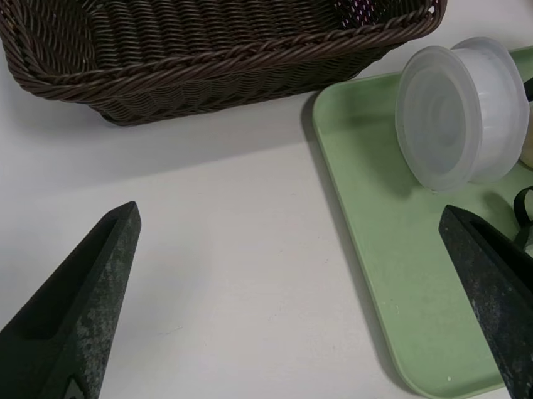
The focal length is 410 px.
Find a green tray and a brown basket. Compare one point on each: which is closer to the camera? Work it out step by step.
Green tray: pixel (393, 209), depth ≈ 33.3 cm
Brown basket: pixel (270, 61), depth ≈ 26.1 cm
Comparison: 26.1 < 33.3
Closer to the camera: brown basket
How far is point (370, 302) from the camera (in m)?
0.31
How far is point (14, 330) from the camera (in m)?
0.07
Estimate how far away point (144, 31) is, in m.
0.37
